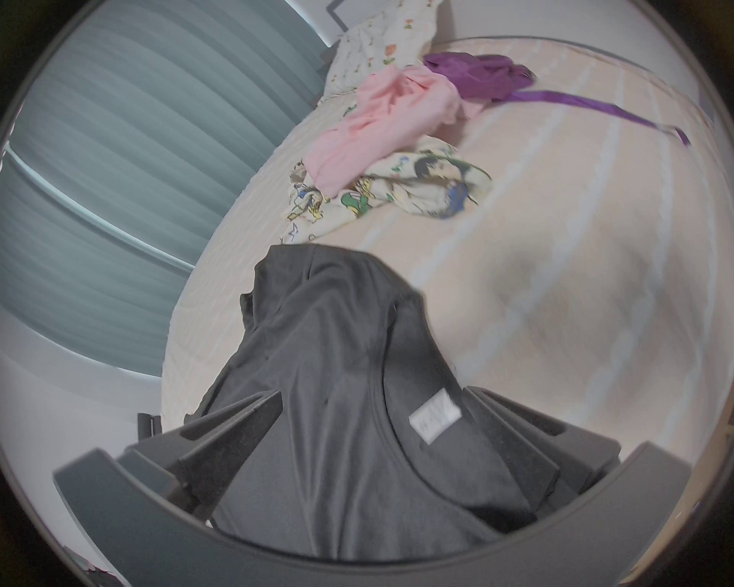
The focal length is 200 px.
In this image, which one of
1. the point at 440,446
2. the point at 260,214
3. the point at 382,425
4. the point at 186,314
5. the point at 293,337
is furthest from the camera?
the point at 186,314

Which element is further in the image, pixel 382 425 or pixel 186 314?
pixel 186 314

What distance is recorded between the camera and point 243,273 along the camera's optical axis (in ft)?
1.256

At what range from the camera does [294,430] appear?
169 millimetres

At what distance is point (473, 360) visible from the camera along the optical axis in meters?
0.120

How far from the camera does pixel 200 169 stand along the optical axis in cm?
87.6

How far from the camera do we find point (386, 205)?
0.215m

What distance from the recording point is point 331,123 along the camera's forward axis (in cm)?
49.2

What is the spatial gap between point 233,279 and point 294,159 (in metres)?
0.402

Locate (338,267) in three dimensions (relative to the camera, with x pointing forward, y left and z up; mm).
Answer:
(198, 28, 27)

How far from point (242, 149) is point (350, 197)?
1.329 m

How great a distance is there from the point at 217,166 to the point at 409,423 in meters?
1.546

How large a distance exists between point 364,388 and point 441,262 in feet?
0.393

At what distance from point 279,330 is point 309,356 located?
0.064 meters

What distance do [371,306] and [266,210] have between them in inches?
17.51

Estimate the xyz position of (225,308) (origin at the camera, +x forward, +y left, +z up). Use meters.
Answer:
(0.379, 0.310, -0.033)

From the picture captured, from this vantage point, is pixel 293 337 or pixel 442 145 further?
pixel 293 337

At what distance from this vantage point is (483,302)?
0.129m

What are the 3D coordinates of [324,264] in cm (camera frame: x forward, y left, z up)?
(20.6, 4.4, 3.1)

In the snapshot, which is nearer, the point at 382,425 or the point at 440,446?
the point at 440,446

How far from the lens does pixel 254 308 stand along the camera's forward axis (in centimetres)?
27.7

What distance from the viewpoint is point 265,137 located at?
3.210 feet

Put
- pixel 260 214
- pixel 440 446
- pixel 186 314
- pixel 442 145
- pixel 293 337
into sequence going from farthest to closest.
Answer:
1. pixel 186 314
2. pixel 260 214
3. pixel 293 337
4. pixel 442 145
5. pixel 440 446
